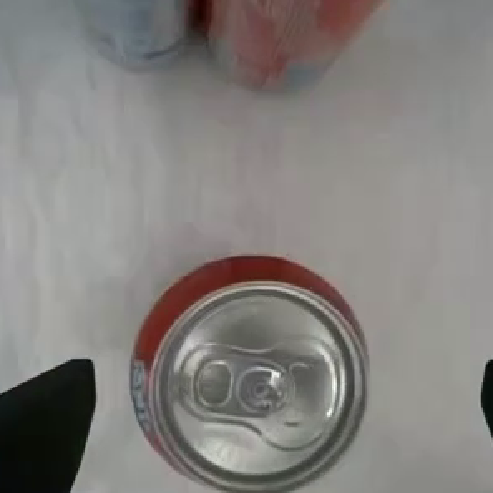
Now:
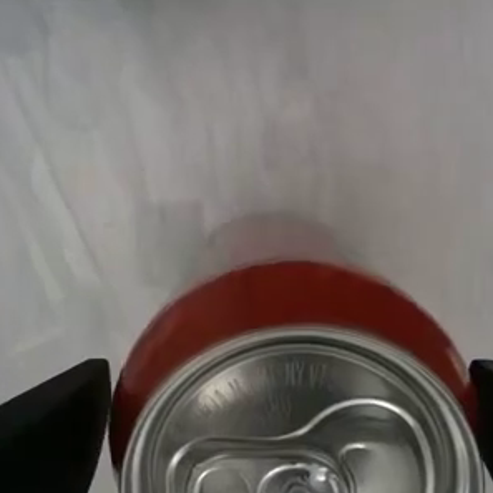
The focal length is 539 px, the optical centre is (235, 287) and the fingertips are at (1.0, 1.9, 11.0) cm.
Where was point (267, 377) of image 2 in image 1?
[249, 314]
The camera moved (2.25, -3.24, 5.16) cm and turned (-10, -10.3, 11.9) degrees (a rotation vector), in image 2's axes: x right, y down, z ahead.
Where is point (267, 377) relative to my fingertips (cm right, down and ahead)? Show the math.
Match in image 1: (249, 314)
Lens distortion: small
With the camera's turn undone = (249, 314) rotated by (10, 10.3, -11.9) degrees = (343, 206)
Parallax in y = 206 − 377 = -171 px
Pixels from centre = 206 − 287 = -81 px
Depth = (focal length × move down − pixels from centre × move ahead) ÷ parallax = (539 × (-3.24) − (-81) × 5.16) ÷ (-171) = (-1746.36 − (-417.96)) ÷ (-171) = -1328.4 ÷ (-171) = 7.8 cm
Right of the camera = (x − centre x) × depth ÷ focal length = (267 − 235) × 7.8 ÷ 539 = 0.5 cm
Down from the camera = (y − centre y) × depth ÷ focal length = (377 − 287) × 7.8 ÷ 539 = 1.3 cm
Offset = (right, down, depth) − fingertips = (0.5, 1.3, 7.8) − (1.0, 1.9, 11.0) = (-0.5, -0.6, -3.2) cm
Would the fingertips close on that exact spot? maybe
